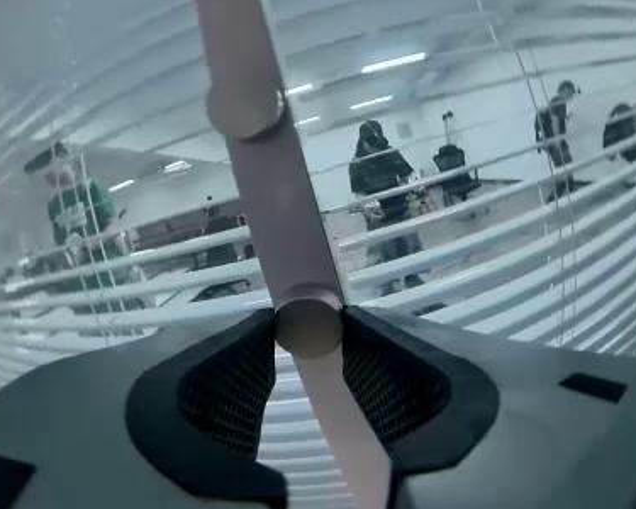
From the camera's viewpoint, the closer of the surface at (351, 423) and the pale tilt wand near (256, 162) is the pale tilt wand near (256, 162).
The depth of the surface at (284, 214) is 12 cm.
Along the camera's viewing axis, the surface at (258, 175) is 11 cm out.
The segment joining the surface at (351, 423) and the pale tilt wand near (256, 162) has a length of 16 cm.
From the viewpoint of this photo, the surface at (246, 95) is 10 cm away.
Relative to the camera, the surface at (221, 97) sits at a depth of 10 cm.
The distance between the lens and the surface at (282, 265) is 12 cm.
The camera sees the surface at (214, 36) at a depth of 9 cm.
